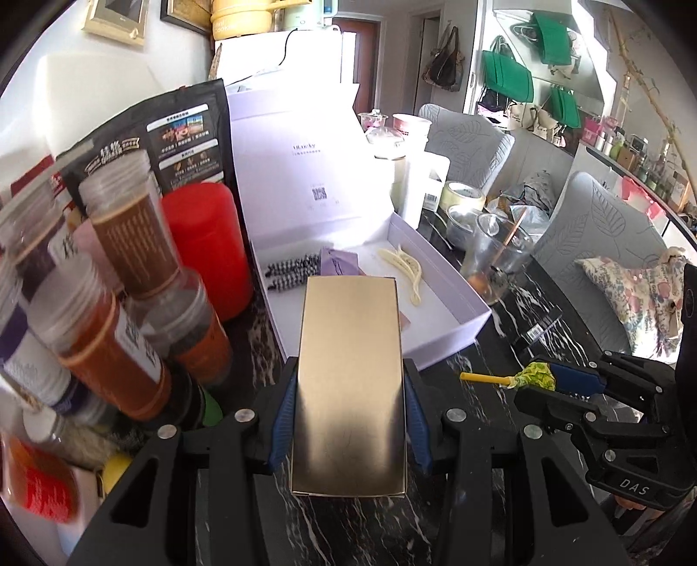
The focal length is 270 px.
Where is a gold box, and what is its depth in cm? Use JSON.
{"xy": [349, 449], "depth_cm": 9.0}
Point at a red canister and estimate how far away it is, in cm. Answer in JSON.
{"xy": [199, 211], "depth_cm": 21.6}
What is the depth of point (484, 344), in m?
0.306
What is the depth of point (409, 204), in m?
0.431
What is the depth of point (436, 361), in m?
0.288
